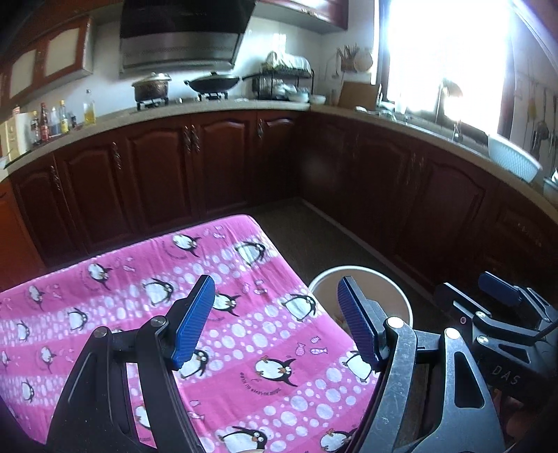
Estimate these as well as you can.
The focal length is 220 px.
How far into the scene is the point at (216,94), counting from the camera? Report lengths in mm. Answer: about 1224 millimeters
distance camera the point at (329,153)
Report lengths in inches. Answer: about 51.7 inches
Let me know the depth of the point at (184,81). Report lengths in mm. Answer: about 1113 millimeters
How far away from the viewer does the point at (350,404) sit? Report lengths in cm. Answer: about 19.6 centimeters
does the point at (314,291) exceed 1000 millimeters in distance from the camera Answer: no
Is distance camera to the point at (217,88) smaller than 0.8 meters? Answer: no
